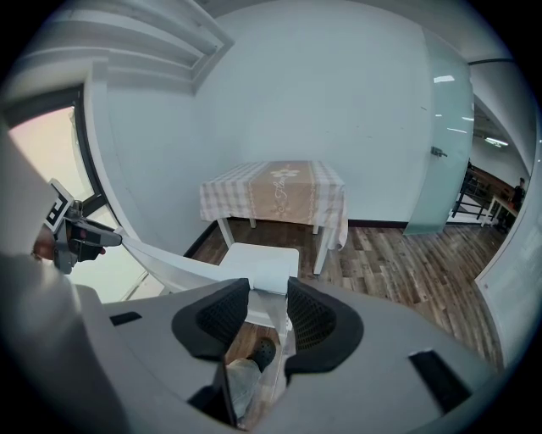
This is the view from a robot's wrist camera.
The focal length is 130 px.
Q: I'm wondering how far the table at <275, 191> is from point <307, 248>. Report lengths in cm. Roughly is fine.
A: 78
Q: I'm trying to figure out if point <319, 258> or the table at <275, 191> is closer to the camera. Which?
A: table at <275, 191>
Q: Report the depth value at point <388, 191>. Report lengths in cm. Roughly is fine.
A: 104
